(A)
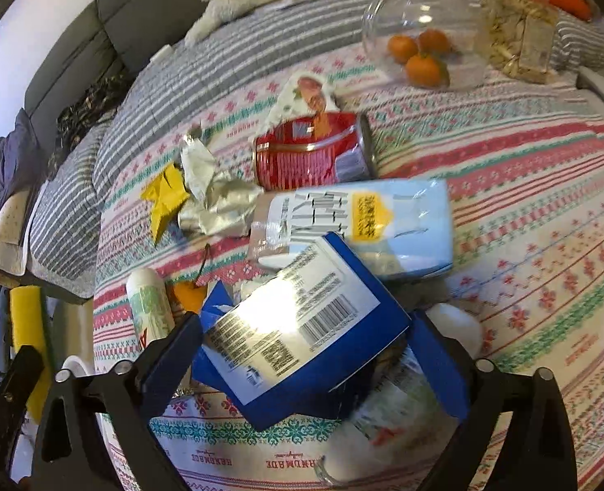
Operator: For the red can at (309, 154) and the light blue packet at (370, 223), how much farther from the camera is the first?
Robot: 1.3 inches
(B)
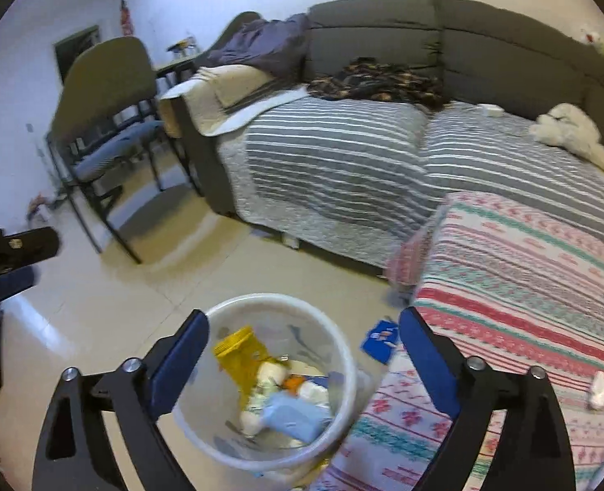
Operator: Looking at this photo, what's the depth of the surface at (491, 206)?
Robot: 11.4 inches
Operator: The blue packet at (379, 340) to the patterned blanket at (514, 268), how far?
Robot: 13.6 inches
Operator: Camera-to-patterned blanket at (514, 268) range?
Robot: 8.7 inches
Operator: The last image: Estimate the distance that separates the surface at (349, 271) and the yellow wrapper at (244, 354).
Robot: 17.0 inches
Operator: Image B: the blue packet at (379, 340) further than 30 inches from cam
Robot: no
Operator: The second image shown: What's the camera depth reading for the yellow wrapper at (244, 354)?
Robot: 11.1 inches
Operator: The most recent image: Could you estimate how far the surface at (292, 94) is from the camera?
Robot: 27.5 inches
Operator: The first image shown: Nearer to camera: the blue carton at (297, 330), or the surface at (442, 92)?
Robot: the blue carton at (297, 330)
